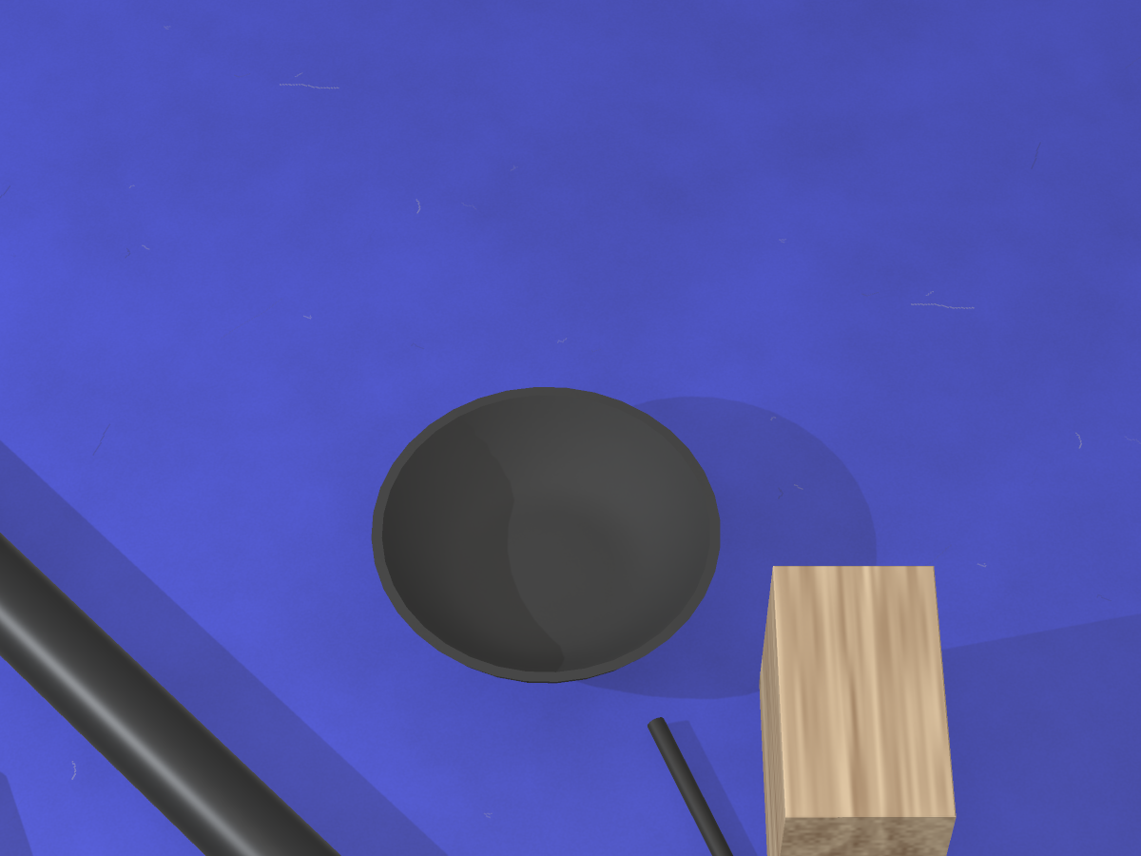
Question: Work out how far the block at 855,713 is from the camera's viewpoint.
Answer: 72.5 cm

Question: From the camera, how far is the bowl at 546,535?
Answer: 82.4 cm

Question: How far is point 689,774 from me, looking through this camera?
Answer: 78.0 cm

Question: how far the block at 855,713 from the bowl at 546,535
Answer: 13.4 cm

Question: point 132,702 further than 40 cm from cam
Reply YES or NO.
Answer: YES

